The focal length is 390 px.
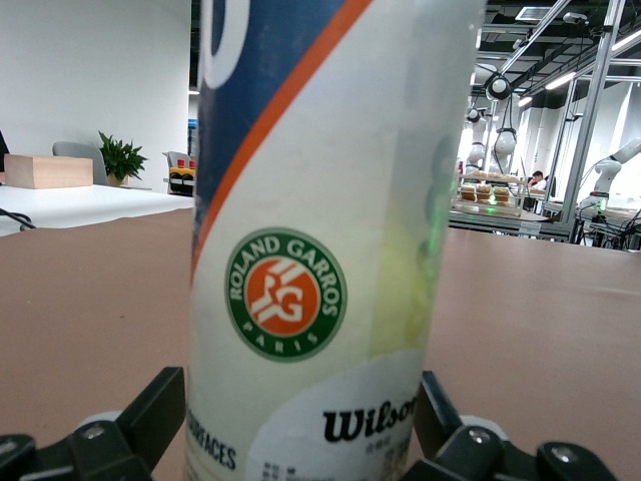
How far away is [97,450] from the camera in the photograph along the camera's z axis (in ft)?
0.314

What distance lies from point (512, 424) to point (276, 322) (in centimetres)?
22.6

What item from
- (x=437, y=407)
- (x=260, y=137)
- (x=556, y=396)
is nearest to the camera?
(x=260, y=137)

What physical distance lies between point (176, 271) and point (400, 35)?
46.1cm

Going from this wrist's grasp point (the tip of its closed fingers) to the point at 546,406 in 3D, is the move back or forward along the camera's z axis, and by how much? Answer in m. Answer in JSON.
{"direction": "forward", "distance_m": 0.104}

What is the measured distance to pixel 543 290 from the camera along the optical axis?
56.4cm

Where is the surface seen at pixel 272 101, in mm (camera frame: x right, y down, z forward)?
(-10, -28, 77)

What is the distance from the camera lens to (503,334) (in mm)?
387

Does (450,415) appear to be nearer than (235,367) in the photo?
No

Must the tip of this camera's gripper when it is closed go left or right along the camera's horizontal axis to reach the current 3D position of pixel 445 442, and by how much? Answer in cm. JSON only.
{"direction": "right", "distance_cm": 4.6}

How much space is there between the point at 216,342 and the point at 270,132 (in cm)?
5.1

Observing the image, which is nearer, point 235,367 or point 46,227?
point 235,367

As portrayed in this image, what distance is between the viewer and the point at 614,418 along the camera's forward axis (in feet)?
0.859

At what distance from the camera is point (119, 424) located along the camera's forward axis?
11.3 centimetres

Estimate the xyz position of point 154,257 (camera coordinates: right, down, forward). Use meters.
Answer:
(-0.233, 0.017, 0.534)

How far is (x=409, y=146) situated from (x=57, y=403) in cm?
24.7

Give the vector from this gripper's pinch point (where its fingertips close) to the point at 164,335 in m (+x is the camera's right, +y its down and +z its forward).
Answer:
(-0.119, 0.012, 0.152)

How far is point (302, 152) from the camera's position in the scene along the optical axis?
7.8 centimetres

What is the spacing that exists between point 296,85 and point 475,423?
0.487 feet

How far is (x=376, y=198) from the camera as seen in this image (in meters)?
0.082

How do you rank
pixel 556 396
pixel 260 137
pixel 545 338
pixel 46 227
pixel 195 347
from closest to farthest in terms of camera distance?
1. pixel 260 137
2. pixel 195 347
3. pixel 556 396
4. pixel 545 338
5. pixel 46 227

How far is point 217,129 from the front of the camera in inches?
3.28

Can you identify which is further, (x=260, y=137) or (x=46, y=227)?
(x=46, y=227)

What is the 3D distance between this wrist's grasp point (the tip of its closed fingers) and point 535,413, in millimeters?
186

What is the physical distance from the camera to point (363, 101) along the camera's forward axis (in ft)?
0.249

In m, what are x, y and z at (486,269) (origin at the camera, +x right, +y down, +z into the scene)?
(0.280, 0.042, 0.666)

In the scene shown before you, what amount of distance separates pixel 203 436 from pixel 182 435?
0.412ft
